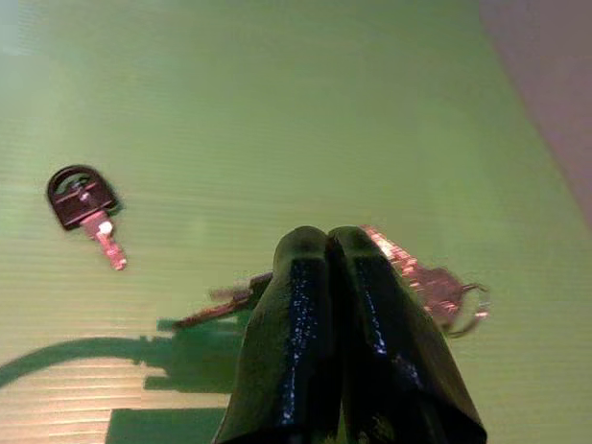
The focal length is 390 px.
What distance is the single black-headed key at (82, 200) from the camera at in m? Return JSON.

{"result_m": 0.14}

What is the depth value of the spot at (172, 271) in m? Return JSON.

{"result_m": 0.14}

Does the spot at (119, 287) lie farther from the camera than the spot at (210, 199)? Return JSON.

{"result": false}

